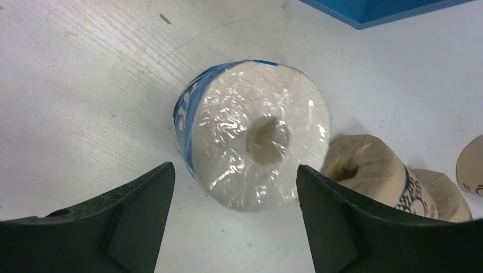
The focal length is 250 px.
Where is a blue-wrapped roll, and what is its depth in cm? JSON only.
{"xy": [256, 154], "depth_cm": 17.0}
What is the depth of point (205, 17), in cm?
24.1
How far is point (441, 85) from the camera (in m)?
0.366
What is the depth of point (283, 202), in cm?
18.4
